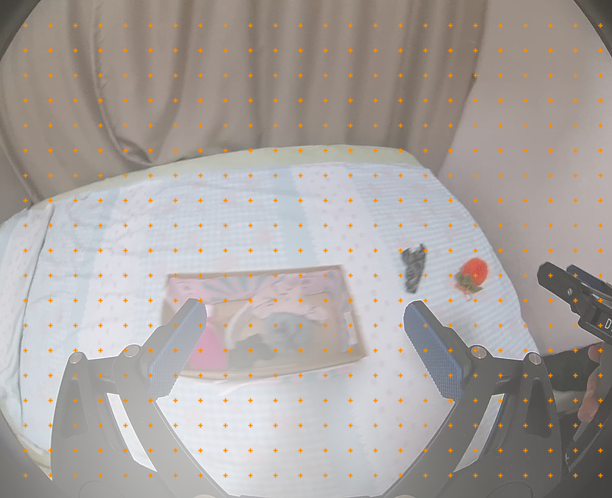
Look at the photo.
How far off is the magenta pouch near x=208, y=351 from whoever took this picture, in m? about 0.309m
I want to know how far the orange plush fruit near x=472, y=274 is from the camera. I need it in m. about 0.455m
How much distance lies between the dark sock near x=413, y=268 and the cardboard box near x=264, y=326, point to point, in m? about 0.340m
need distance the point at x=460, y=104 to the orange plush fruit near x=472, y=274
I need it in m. about 0.698m
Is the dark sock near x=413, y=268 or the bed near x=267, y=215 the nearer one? the dark sock
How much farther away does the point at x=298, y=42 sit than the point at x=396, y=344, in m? about 0.140m
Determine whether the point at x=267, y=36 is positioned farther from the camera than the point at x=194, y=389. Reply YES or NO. YES
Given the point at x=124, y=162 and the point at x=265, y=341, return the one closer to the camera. the point at x=265, y=341
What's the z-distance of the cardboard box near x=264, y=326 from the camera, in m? about 0.376m
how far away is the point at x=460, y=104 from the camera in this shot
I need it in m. about 0.683m
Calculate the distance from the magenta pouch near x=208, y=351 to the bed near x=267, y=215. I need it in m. about 0.367m
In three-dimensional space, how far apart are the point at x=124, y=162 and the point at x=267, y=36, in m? about 0.660m
